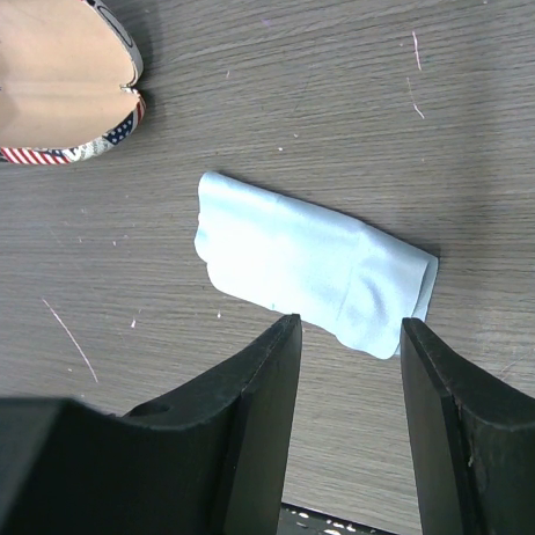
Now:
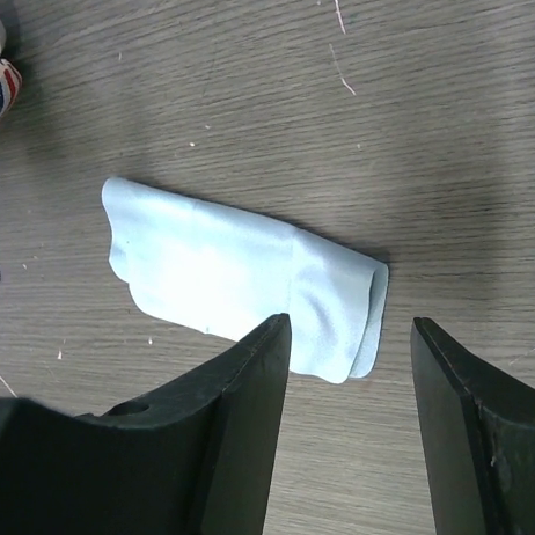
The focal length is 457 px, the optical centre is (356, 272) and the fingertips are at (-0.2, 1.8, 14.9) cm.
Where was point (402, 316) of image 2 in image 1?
[446, 304]
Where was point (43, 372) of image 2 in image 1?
[115, 338]
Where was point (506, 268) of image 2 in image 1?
out of view
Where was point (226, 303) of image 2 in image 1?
[292, 284]
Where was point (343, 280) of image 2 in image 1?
[399, 270]
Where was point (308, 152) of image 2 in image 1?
[379, 162]
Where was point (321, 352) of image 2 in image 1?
[373, 331]
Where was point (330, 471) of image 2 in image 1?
[368, 440]
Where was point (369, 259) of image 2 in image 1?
[424, 253]
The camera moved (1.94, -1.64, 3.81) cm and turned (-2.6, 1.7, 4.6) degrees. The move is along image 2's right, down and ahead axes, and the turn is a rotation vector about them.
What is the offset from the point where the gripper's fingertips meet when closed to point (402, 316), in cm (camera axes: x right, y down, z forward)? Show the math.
In image 1: (446, 304)
Lens distortion: small
Corrected for the turn = (446, 304) rotated by (2.6, -1.7, -4.6) degrees = (433, 276)
Shift in y = 276 - 316 = -40 px
Pixels from centre = 276 - 272 = 4 px
Depth = (focal length × move down - pixels from centre × move ahead) / shift = (457 × (-1.64) - 4 × 3.81) / (-40) = (-749.48 - 15.24) / (-40) = -764.72 / (-40) = 19.1 cm
Right of the camera = (x - centre x) × depth / focal length = (402 - 356) × 19.1 / 457 = 1.9 cm
Down from the camera = (y - centre y) × depth / focal length = (316 - 272) × 19.1 / 457 = 1.8 cm
From the fingertips = (right, down, depth) - fingertips = (1.9, 1.8, 19.1) - (-0.2, 1.8, 14.9) = (2.1, 0.0, 4.2) cm
Between the fingers? no
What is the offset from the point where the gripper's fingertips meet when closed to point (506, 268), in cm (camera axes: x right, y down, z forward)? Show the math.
In image 1: out of view, so can't triangulate
Estimated depth ≈ 16.9 cm
Right of the camera = (x - centre x) × depth / focal length = (506 - 356) × 16.9 / 457 = 5.5 cm
Down from the camera = (y - centre y) × depth / focal length = (268 - 272) × 16.9 / 457 = -0.1 cm
From the fingertips = (right, down, depth) - fingertips = (5.5, -0.1, 16.9) - (-0.2, 1.8, 14.9) = (5.7, -1.9, 2.0) cm
Between the fingers? no
